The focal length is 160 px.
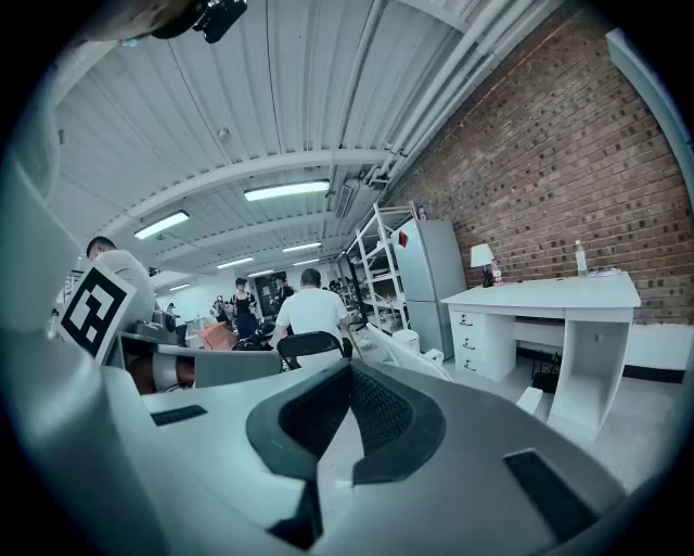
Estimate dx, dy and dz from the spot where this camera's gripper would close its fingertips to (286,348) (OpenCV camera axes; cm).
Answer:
(-42.8, 41.8, 92.6)

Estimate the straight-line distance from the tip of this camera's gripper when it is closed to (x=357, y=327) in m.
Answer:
3.531

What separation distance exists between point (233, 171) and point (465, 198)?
274.0 cm

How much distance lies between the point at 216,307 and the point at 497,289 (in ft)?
21.915

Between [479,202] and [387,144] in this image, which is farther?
[387,144]

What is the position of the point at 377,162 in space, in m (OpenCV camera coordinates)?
(0.411, -1.741, 2.111)

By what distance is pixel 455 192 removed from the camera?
148.6 centimetres

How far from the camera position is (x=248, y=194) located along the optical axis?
6.022ft

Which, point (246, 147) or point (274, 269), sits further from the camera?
point (274, 269)

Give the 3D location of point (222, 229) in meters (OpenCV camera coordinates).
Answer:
(-2.869, -1.121, 3.052)

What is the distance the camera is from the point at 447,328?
4.830ft

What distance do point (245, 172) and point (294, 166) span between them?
2.061 feet

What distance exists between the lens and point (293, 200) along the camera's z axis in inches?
114.24

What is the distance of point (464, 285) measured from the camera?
1.576 meters

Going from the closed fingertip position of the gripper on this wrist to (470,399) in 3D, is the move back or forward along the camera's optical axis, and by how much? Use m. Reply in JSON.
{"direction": "back", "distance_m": 0.051}

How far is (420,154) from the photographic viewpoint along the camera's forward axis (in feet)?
5.848

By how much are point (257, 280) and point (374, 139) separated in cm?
420.9

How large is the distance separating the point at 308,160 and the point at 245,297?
2.185 metres

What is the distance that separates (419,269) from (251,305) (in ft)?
7.998

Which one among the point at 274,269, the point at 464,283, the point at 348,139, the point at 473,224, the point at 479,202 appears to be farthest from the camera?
the point at 274,269

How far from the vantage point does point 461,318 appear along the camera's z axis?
1.056 m

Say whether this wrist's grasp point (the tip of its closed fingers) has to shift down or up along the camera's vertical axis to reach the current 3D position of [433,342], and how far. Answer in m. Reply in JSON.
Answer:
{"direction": "down", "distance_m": 0.618}

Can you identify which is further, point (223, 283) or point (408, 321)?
point (223, 283)

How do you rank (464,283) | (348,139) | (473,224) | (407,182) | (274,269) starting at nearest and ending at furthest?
(473,224) < (464,283) < (348,139) < (407,182) < (274,269)

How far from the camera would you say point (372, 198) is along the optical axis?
2967 mm

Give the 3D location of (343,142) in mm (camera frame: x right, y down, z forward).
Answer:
(-96, -1862, 1846)

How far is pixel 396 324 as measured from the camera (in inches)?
88.32
